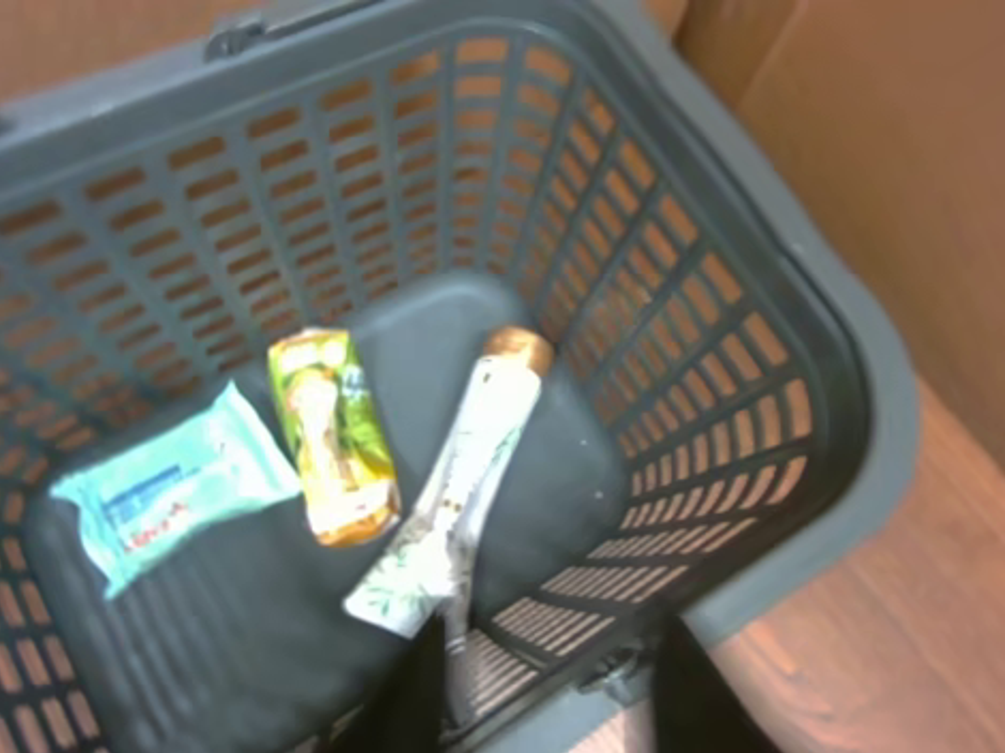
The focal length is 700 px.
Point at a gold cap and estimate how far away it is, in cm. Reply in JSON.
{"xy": [514, 343], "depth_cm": 47.3}
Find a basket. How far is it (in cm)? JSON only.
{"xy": [422, 172], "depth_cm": 40.1}
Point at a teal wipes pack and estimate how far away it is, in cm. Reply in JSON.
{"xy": [208, 471], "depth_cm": 43.7}
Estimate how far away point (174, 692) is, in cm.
41.8
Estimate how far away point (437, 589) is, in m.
0.44
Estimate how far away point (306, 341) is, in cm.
46.0
